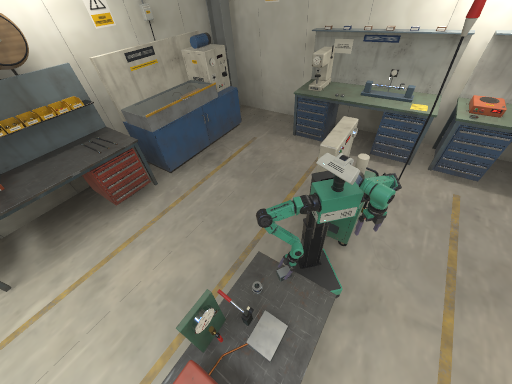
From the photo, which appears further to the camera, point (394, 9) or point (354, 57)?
point (354, 57)

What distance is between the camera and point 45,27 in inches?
104.19

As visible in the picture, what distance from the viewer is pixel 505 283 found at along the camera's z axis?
211.7 centimetres

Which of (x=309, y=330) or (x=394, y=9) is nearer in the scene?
(x=309, y=330)

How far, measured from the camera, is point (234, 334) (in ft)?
4.192

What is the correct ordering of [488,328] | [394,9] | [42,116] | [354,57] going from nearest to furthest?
[488,328] → [42,116] → [394,9] → [354,57]

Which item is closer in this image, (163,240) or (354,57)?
(163,240)

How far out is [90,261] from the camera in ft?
8.616

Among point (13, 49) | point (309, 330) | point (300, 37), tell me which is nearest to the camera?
point (309, 330)

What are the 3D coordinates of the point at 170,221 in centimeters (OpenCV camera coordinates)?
(-116.7, 40.3, 299.0)

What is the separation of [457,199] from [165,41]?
4947 mm

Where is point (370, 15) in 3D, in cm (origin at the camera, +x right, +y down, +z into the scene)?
(170.4, -262.7, 325.8)

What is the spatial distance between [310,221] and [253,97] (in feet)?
14.773

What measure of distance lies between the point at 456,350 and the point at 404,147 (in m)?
2.616

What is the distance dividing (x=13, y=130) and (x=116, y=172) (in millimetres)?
1061

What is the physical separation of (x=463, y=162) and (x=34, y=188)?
534.2 cm

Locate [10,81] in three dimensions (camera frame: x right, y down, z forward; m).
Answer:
(-2.749, -1.237, 2.451)

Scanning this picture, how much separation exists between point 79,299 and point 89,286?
139 mm

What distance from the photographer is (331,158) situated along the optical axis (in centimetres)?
114.7

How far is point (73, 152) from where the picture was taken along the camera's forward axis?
289.5 cm

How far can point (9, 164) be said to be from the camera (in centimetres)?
267.3

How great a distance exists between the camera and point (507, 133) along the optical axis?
103.94 inches

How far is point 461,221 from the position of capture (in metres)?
2.657
